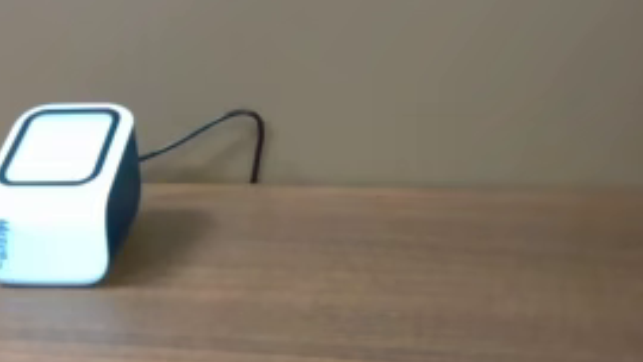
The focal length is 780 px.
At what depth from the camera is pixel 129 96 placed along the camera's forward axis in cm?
63.4

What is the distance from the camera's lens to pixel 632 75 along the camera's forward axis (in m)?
0.574

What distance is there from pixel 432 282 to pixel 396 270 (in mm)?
28

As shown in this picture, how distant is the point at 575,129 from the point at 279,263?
254 millimetres

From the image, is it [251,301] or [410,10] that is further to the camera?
[410,10]

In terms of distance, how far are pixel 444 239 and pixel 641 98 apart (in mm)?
187

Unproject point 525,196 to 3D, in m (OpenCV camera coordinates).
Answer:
(0.158, 0.012, 0.600)

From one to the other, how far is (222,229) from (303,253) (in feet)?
0.234

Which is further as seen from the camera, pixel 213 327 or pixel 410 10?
pixel 410 10

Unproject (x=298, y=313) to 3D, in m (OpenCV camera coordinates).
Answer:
(-0.013, 0.080, 0.465)

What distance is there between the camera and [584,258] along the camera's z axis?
1.679ft

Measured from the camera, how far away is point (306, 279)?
500 mm

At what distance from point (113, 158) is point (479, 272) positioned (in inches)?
10.00

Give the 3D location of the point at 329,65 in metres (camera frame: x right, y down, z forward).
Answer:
(0.007, -0.089, 0.601)

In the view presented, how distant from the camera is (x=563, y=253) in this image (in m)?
0.520

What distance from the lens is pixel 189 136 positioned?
643mm

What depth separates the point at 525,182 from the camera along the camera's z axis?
0.620 m

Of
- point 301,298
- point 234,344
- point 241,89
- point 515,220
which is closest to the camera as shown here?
point 234,344

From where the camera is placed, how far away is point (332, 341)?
437 millimetres

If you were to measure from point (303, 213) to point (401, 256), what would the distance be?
0.097 metres

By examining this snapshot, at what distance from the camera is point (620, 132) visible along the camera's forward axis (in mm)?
593

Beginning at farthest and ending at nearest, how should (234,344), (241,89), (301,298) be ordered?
(241,89) > (301,298) > (234,344)
